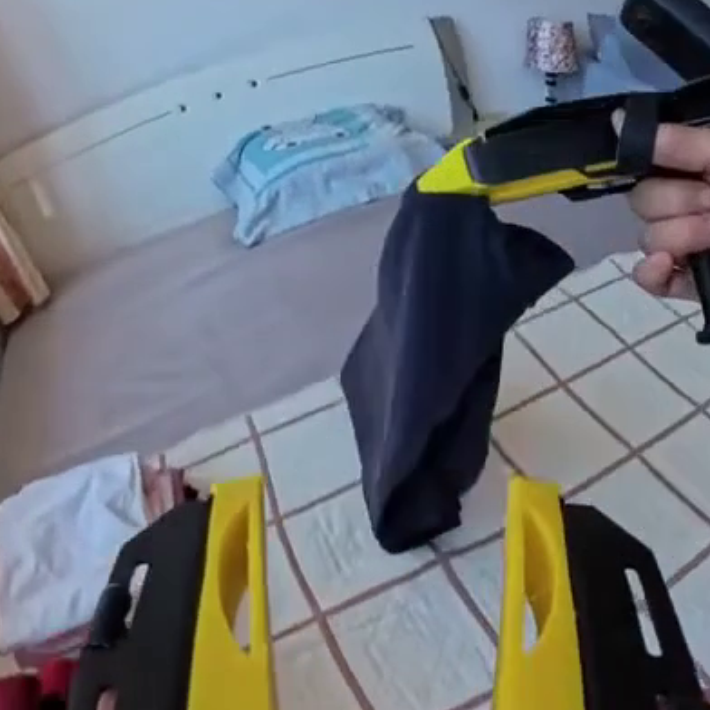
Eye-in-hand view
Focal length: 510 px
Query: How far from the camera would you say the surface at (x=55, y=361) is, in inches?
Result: around 55.8 in
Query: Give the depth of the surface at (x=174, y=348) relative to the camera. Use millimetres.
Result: around 1307 mm
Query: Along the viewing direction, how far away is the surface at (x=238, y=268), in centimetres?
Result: around 158.0 cm
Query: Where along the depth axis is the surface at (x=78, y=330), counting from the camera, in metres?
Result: around 1.532 m
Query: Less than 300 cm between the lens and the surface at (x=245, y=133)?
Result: yes
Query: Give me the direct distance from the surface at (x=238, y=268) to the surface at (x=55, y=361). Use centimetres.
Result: around 63.1 cm
